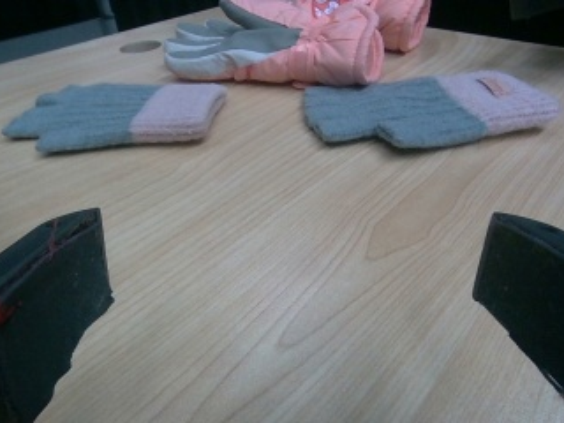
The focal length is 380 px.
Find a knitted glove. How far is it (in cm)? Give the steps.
Position in the image: (427, 111)
Opposite edges: (308, 123), (553, 100)
Span in the image = √((553 - 308)² + (123 - 100)²) = 246 px
True span ≈ 16.1 cm
Depth = focal length × true span / span in the image = 380 × 16.1 / 246 = 24.9 cm
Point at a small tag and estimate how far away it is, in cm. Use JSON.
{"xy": [496, 85], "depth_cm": 27.5}
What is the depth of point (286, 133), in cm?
26.7
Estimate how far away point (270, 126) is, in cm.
27.8
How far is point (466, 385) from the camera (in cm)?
12.6
